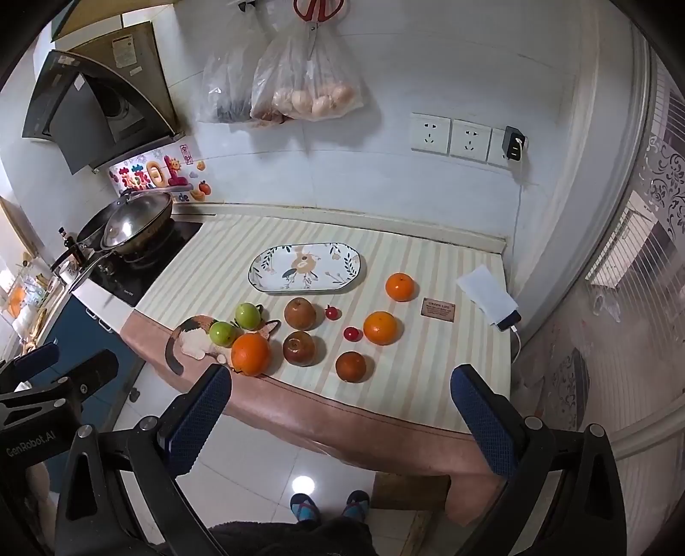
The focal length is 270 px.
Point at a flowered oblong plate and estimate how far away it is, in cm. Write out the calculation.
Position in the image: (310, 267)
Endpoints: (249, 271), (359, 265)
Size in pixels = √((359 - 249)² + (271 - 265)²) = 110 px
Actual size ≈ 28.0 cm
Depth = focal length × actual size / size in pixels = 270 × 28.0 / 110 = 68.7 cm
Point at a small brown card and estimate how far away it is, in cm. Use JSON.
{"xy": [436, 309], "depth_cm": 55.5}
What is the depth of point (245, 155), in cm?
68.5
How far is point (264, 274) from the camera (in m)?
0.661
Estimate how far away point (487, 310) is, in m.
0.526
